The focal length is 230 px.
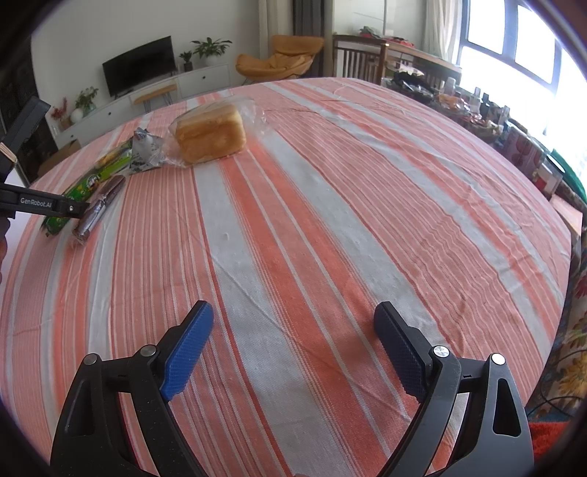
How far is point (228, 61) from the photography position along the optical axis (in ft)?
6.394

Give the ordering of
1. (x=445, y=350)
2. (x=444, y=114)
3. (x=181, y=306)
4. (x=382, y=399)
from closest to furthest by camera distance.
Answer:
(x=445, y=350), (x=382, y=399), (x=181, y=306), (x=444, y=114)

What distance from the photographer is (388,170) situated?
0.204m

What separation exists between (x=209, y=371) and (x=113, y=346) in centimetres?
7.1

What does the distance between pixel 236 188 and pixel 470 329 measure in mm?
208

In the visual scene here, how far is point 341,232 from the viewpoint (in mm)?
154

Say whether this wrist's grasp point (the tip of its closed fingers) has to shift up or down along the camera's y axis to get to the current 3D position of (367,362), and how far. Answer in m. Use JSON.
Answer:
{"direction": "down", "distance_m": 0.025}

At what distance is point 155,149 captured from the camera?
0.211 m

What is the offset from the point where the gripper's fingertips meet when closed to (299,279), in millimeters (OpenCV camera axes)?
(4, -15, 3)

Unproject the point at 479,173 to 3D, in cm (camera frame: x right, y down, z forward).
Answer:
(25.7, -9.3, 21.6)

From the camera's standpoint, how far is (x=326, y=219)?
161 mm

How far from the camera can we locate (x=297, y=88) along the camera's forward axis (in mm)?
423

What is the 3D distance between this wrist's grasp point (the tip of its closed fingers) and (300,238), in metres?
0.045

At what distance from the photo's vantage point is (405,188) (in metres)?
0.186

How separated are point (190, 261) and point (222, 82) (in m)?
2.761

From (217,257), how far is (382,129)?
276 millimetres

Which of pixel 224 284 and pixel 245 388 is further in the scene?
pixel 224 284

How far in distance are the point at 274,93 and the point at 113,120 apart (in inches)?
102.70

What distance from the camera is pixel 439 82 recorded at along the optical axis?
1.803 metres

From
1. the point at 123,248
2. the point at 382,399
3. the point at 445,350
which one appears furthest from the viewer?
the point at 123,248

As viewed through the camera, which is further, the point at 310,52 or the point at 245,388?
the point at 310,52

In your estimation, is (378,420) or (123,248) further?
(123,248)

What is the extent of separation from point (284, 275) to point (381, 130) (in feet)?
0.843

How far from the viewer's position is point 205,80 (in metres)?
1.947

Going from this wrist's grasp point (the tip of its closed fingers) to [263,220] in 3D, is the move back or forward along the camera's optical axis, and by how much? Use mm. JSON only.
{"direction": "forward", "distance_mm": 33}

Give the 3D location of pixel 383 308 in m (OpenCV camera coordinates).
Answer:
(0.046, 0.032, 0.102)

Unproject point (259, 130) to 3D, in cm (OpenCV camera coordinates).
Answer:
(-3.9, -14.1, 25.9)
